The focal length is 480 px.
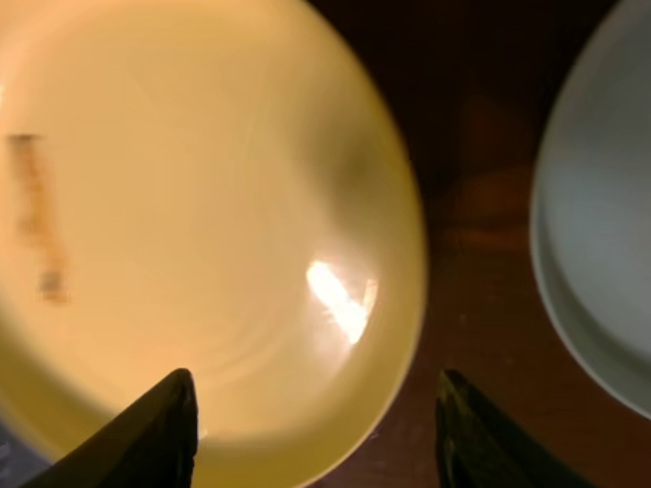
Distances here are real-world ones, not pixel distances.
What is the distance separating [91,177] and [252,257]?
6.7 centimetres

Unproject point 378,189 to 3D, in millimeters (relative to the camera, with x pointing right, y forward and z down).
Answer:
(19, 172, -20)

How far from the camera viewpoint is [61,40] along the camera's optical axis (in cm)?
16.2

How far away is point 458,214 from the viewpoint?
0.581 feet

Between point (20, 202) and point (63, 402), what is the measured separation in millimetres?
85

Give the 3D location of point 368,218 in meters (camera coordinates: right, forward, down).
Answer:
(0.016, 0.176, -0.009)

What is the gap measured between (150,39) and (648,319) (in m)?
0.21

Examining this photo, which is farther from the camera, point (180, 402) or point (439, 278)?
point (439, 278)

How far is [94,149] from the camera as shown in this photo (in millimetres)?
172

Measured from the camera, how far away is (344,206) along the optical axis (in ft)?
0.58

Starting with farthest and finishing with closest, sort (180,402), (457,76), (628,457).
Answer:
(628,457), (457,76), (180,402)

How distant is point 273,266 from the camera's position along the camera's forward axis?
18.1 cm

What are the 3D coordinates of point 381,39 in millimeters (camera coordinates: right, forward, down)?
(19, 162, -69)

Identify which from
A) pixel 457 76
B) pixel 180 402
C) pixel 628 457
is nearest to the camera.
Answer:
pixel 180 402

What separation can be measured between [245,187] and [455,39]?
0.09 metres

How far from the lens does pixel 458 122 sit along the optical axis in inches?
6.63

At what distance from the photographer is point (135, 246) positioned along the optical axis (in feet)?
0.59

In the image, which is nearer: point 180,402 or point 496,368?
point 180,402

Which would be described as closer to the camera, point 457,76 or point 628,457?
point 457,76

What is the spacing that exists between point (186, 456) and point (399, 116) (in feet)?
0.42

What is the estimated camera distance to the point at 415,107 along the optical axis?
0.17m

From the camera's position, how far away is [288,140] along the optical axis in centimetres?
17.1

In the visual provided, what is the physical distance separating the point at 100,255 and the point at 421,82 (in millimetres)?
135
